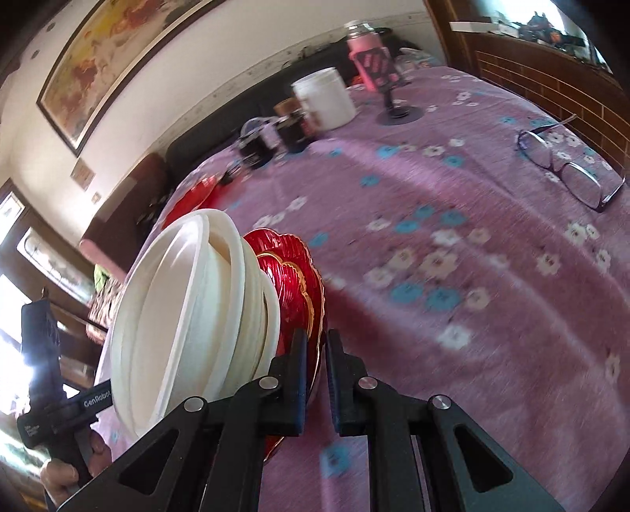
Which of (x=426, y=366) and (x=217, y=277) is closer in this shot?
(x=217, y=277)

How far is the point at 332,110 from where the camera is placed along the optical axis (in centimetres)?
35.1

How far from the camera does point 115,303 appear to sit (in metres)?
1.48

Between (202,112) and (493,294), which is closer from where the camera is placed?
(493,294)

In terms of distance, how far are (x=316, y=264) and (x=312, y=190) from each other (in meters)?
0.12

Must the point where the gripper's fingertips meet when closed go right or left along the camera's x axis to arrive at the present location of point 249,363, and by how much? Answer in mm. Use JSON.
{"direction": "left", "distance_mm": 26}

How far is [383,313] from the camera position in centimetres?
16.1

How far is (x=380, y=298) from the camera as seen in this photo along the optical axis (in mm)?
169

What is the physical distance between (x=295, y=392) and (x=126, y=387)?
140 mm

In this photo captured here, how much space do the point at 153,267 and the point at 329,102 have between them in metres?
0.37

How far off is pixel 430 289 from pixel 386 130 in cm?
26.5

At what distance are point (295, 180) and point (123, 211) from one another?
142.4 cm

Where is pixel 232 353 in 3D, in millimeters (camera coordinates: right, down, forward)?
(-29, 29, 81)

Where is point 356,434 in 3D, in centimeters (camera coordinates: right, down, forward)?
(1.4, 5.0, 6.2)

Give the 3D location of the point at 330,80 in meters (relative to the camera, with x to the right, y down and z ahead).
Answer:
(0.032, -0.323, 0.313)

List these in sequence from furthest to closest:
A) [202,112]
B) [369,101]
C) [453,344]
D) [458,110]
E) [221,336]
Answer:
1. [202,112]
2. [369,101]
3. [458,110]
4. [453,344]
5. [221,336]

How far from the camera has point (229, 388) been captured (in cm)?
8.2

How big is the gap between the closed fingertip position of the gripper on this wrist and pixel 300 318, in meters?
0.01

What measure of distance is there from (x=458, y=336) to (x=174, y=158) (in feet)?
6.14

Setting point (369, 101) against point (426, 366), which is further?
point (369, 101)

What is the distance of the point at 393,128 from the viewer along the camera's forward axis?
0.30 metres

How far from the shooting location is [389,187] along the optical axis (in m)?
0.23

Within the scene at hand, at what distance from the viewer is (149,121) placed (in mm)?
1299

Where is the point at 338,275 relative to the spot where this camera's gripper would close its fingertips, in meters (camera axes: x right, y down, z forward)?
(0.021, -0.034, 0.067)

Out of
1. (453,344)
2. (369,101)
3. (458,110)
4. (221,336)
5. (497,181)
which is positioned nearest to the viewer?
(221,336)

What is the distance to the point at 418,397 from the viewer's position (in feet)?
0.39

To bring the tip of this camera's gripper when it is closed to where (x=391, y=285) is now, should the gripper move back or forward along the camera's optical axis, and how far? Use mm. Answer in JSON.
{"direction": "forward", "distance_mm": 42}
